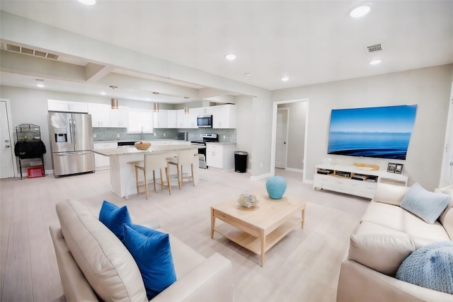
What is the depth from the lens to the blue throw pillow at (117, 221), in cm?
128.5
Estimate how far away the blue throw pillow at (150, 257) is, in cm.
100.3
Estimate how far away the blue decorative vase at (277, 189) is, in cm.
255.9
